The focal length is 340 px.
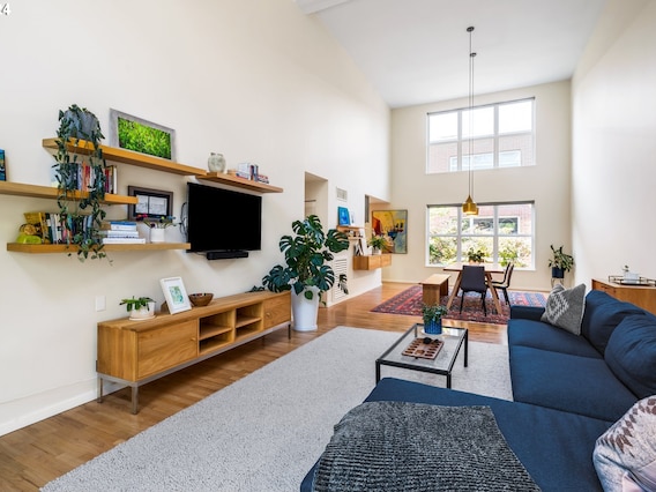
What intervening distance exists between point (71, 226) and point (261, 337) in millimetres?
2458

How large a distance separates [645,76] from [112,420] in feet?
19.8

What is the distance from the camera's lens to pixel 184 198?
332 cm

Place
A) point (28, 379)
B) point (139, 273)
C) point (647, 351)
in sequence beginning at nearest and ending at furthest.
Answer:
point (647, 351), point (28, 379), point (139, 273)

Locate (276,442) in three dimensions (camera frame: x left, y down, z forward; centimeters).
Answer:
(30, 115, 199)

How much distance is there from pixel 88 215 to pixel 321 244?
8.33ft

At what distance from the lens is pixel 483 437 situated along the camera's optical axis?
48.7 inches

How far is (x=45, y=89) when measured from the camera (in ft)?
7.57

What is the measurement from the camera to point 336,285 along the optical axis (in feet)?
20.7

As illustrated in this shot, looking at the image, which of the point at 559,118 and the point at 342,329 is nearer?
the point at 342,329

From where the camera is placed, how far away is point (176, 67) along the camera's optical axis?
3.18m

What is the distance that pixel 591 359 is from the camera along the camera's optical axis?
2.22 m

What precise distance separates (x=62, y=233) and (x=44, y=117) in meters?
0.81

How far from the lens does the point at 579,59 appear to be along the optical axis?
6.79 metres

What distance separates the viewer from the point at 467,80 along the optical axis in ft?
25.4

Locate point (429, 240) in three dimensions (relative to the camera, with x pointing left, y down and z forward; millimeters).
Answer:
(-2712, -138, 9179)

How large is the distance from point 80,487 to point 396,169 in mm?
9044

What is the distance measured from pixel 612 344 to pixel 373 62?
6.64m

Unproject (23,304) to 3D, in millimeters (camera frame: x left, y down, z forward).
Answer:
(1962, 376, 2207)

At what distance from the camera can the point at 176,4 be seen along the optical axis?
10.4ft

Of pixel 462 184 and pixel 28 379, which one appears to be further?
pixel 462 184

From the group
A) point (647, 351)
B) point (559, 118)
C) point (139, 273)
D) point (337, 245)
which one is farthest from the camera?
point (559, 118)

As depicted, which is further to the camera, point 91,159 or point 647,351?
point 91,159
